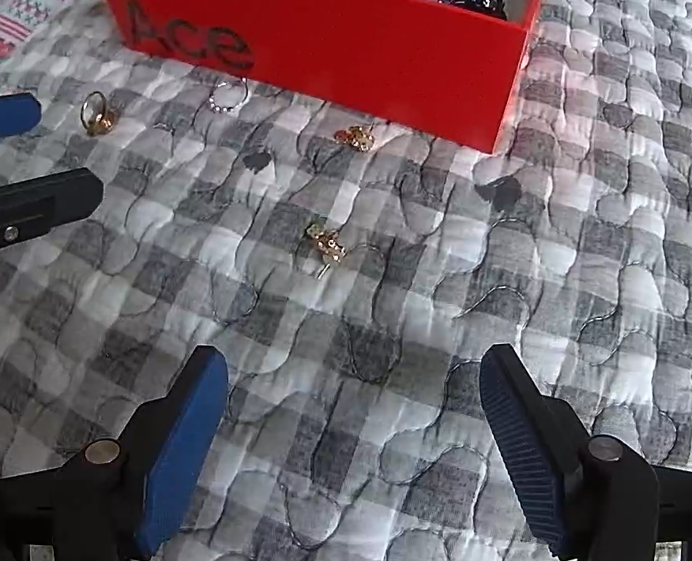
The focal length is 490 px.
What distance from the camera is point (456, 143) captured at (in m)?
0.17

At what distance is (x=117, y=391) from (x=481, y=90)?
0.484ft

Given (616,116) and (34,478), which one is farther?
(616,116)

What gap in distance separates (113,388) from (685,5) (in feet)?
1.14

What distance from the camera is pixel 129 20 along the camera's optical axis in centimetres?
18.0

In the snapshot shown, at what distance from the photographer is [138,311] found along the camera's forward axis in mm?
147

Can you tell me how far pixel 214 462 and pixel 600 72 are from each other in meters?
0.21

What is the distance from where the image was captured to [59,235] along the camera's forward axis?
0.519 ft

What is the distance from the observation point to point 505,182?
159mm

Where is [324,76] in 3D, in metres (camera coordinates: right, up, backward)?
(-0.008, 0.075, -0.167)

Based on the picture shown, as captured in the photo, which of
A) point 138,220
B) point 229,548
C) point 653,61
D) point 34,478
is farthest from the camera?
point 653,61

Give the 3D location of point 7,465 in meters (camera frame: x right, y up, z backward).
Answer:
(-0.112, -0.065, -0.124)

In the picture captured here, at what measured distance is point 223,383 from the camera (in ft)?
0.37

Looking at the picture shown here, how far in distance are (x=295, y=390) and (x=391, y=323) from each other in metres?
0.03

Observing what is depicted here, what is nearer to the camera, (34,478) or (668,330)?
(34,478)

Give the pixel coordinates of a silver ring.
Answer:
(228, 96)

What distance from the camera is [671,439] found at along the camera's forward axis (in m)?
0.12

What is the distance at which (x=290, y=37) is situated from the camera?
0.15 metres

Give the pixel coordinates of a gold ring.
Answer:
[99, 116]
